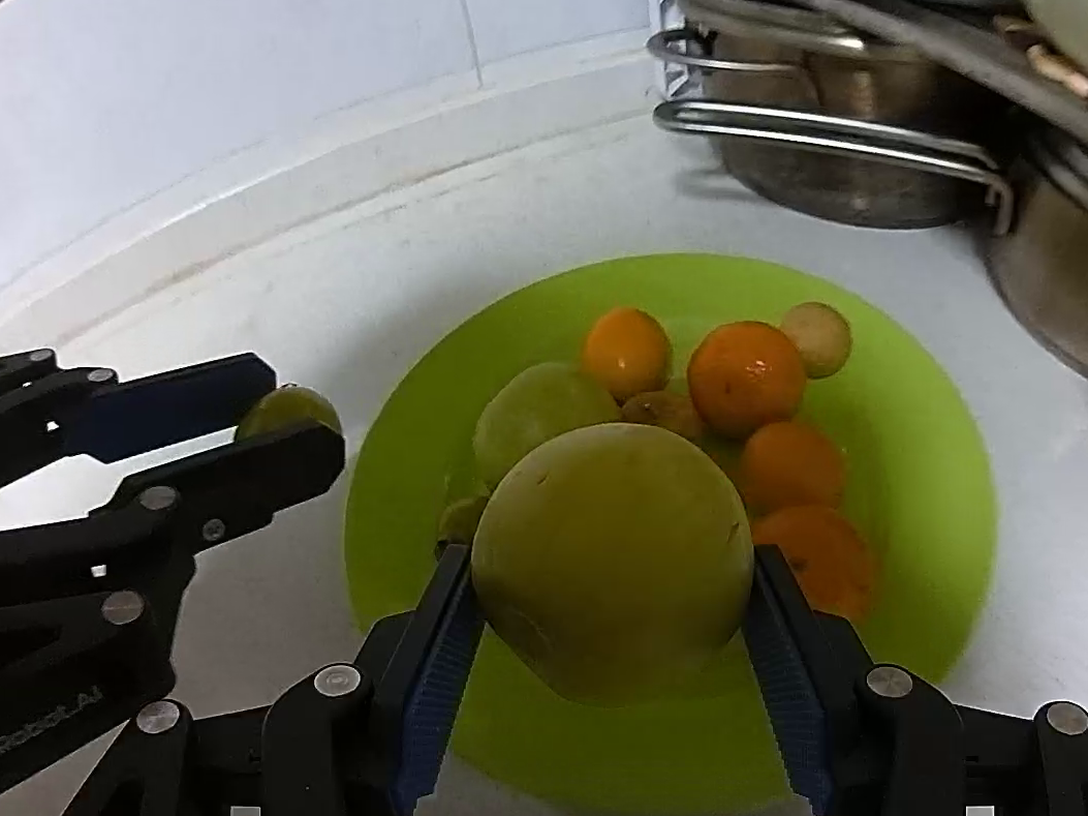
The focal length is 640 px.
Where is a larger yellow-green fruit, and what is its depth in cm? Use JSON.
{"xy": [611, 560], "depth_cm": 9.2}
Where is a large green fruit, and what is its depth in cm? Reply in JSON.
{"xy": [548, 400], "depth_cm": 18.8}
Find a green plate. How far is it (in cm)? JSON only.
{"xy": [696, 751], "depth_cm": 14.7}
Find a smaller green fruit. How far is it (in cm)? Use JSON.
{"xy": [289, 405], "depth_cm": 14.2}
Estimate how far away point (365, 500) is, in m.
0.209
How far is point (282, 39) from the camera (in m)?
0.314
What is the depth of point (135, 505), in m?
0.090
